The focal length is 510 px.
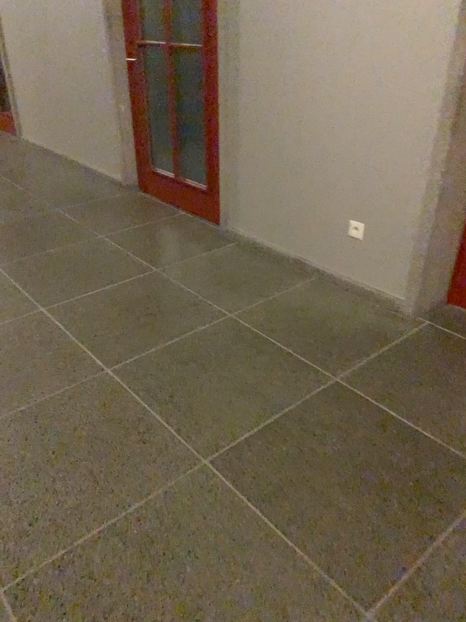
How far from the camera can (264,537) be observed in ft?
4.94

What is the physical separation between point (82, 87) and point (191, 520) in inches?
152

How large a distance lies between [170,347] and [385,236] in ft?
3.87

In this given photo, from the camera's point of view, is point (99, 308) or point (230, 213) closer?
point (99, 308)

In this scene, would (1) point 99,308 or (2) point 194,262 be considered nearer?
(1) point 99,308

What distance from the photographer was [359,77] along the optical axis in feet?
7.68

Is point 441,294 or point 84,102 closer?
point 441,294

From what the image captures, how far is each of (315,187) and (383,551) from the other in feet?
6.09

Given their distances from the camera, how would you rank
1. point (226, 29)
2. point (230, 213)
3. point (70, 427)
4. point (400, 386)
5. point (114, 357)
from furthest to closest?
point (230, 213) > point (226, 29) > point (114, 357) > point (400, 386) > point (70, 427)

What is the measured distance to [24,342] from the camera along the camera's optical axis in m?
2.39

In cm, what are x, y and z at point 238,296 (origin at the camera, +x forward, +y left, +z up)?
(277, -3, 4)

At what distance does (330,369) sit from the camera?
2.21 meters

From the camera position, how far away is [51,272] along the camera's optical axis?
303 centimetres

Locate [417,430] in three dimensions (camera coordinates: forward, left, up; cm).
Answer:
(188, -68, -46)

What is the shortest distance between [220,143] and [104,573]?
254 centimetres

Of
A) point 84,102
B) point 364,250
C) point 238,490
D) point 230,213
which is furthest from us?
point 84,102

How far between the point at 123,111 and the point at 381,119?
2374 millimetres

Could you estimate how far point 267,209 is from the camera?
3.10m

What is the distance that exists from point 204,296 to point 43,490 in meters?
1.37

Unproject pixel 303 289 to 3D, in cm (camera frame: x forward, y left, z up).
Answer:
(283, -39, 8)

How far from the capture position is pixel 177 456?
5.83 ft

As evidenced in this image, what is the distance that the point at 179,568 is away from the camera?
142 cm

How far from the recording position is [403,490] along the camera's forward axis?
1.65 meters
